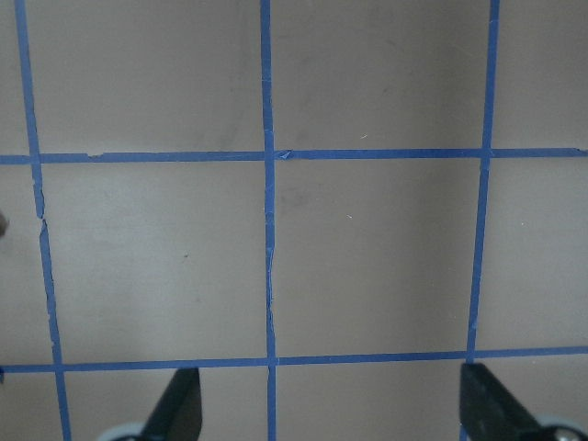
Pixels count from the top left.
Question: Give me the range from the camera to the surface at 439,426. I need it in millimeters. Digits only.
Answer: 526

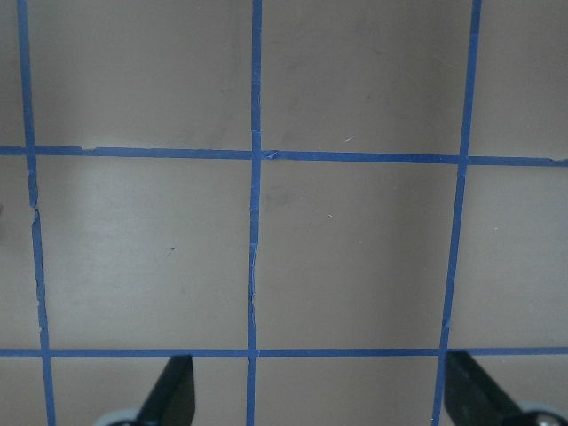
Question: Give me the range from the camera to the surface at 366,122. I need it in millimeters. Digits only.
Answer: 458

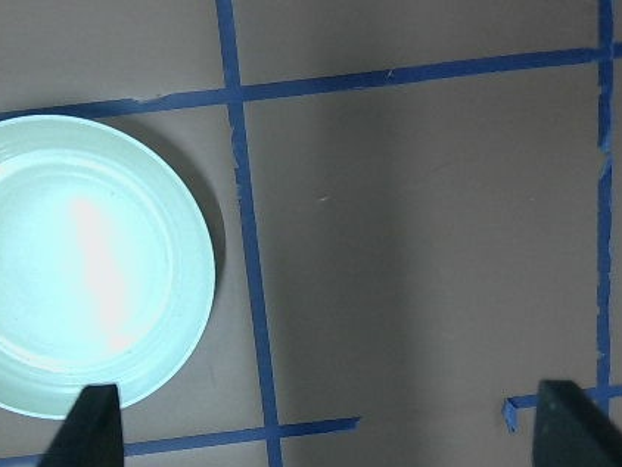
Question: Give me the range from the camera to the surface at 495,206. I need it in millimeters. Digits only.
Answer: 467

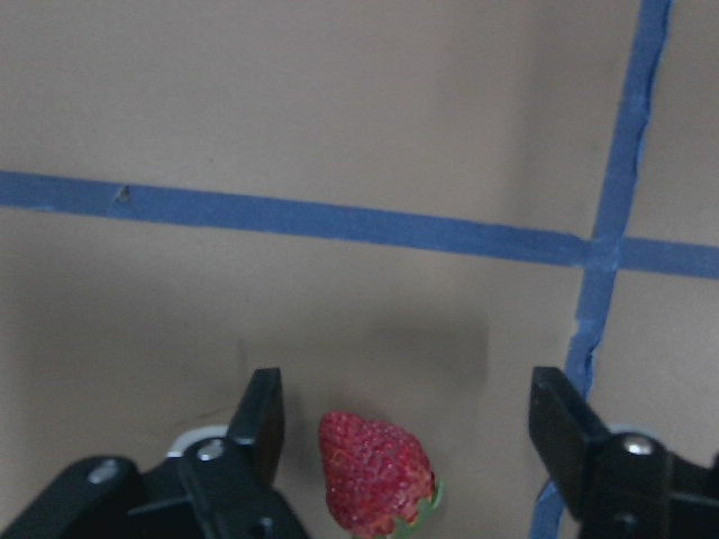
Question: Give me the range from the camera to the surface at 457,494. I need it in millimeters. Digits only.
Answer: 167

